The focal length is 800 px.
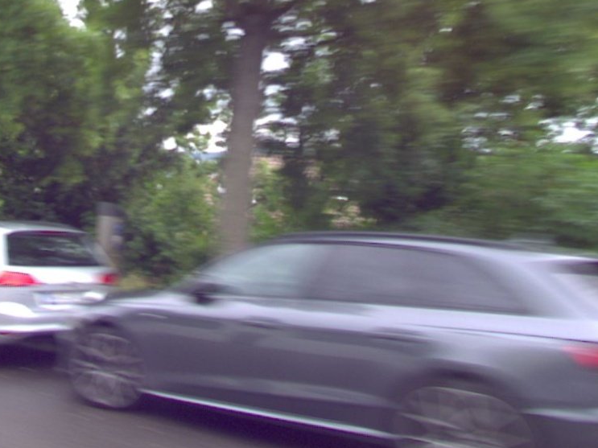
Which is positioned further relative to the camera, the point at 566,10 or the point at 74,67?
the point at 74,67

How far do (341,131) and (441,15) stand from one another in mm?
2937

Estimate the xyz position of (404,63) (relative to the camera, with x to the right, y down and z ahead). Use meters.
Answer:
(1.62, -2.50, 13.22)

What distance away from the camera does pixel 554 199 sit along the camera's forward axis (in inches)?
434

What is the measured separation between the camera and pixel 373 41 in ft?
39.1

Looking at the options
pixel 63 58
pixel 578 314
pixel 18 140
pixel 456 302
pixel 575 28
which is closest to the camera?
pixel 578 314

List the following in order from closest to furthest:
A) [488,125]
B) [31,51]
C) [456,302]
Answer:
[456,302] < [31,51] < [488,125]

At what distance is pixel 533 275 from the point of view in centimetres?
460

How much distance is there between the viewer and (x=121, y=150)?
1692 centimetres

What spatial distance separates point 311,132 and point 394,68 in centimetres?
165

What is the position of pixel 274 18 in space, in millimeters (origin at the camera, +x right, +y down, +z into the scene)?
(-304, -2380, 9553)

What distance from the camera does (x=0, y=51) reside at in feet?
39.4

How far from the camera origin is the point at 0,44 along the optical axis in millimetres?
11973

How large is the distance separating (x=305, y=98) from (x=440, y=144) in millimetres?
3873

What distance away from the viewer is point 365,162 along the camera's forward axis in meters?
14.4

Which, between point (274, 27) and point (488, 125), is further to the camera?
point (488, 125)

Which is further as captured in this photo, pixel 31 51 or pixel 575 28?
pixel 31 51

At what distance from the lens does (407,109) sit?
44.3ft

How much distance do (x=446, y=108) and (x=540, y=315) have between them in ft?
26.5

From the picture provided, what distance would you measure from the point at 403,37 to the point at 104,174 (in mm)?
7527

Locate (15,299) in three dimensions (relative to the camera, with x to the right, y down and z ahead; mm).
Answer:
(-2681, 705, 7324)

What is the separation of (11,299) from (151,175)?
470 inches

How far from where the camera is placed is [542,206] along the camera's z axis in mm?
12237
